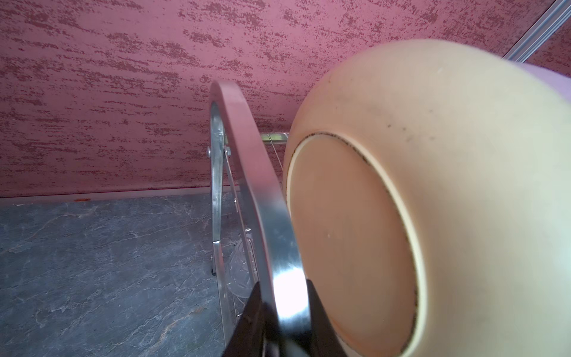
Input: What distance lies between the tan-yellow plate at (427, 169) and the tips of the gripper?
Options: 2.0 cm | 15.1 cm | 7.7 cm | 4.0 cm
Output: 7.7 cm
